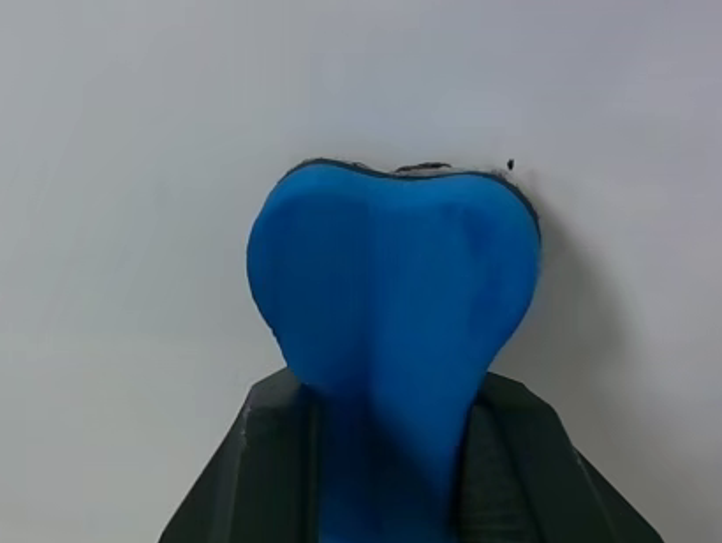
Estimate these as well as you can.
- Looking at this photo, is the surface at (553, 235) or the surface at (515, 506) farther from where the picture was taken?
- the surface at (553, 235)
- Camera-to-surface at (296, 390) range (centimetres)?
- 8.3 cm
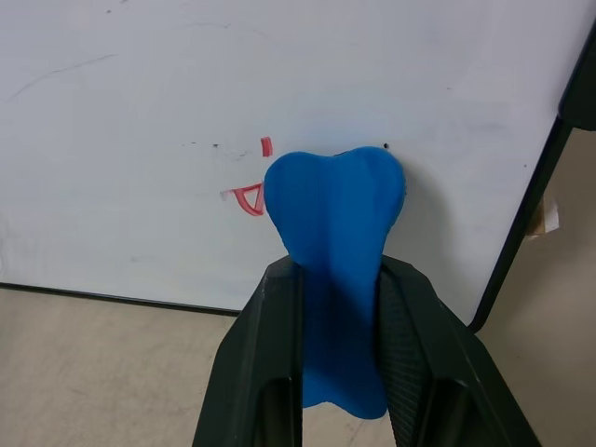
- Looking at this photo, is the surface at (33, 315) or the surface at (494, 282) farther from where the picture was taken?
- the surface at (33, 315)
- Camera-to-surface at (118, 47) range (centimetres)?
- 9.3 cm
